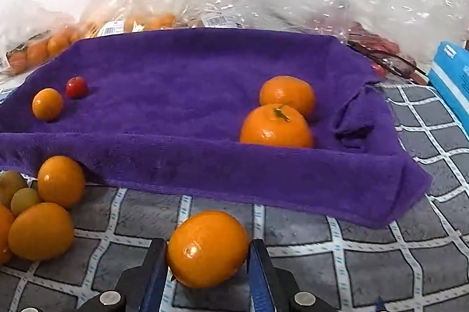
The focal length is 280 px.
Q: camera to the small orange located at (47, 104) distance pls
Tell me briefly.
A: Estimated at 8.5in.
Q: camera to the checked blanket located at (425, 275) distance pls
Tell me briefly.
A: Estimated at 4.1in.
Q: camera to the purple towel located at (180, 124) distance pls
Tell me briefly.
A: Estimated at 8.2in.
Q: camera to the small red fruit located at (76, 87) distance pls
Tell me briefly.
A: Estimated at 9.7in.
Q: camera to the lone orange located at (208, 248) distance pls
Tell me briefly.
A: Estimated at 4.1in.
Q: I'm about to grab the lone orange located at (208, 248). How wide is it? Tell me briefly.
A: roughly 1.4in
Q: Work out how far the small red fruit located at (76, 87) is from the small orange located at (47, 104). Tell me briefly.
A: roughly 1.6in
